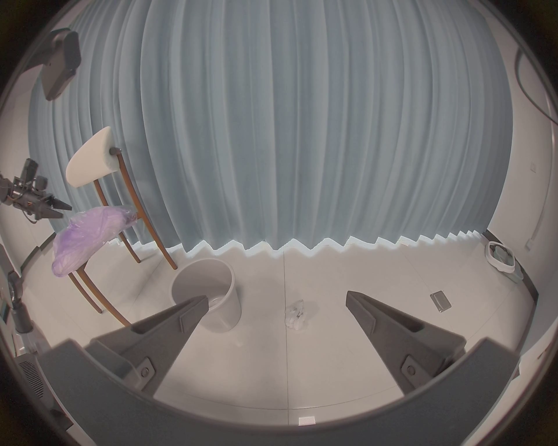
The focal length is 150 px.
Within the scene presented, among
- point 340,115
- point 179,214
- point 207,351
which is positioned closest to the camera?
point 207,351

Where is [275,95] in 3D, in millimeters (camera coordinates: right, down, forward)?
(-12, -477, 453)

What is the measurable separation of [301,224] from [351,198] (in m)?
0.29

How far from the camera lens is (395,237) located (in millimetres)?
804

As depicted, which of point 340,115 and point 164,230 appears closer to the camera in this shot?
point 340,115

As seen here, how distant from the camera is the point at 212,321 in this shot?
1.371 ft

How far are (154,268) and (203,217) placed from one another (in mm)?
478

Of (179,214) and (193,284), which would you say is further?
(179,214)

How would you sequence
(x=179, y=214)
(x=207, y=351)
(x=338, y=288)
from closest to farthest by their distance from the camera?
(x=207, y=351), (x=338, y=288), (x=179, y=214)

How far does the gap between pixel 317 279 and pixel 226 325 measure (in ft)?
1.49

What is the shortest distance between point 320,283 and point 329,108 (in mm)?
758

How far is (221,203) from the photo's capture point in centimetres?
79.0

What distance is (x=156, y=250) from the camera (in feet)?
2.89

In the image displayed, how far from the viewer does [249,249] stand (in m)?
0.89

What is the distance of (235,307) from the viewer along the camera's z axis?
1.627 ft

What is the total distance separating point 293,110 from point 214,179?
490 millimetres

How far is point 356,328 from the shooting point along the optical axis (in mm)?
477

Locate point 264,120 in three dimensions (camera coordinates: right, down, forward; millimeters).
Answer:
(-57, -411, 522)

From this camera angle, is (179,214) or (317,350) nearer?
(317,350)

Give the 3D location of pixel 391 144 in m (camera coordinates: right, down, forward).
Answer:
(0.521, -0.365, 0.537)

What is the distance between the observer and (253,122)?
56.4 centimetres

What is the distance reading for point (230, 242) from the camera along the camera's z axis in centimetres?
94.1

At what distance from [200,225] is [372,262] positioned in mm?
1029
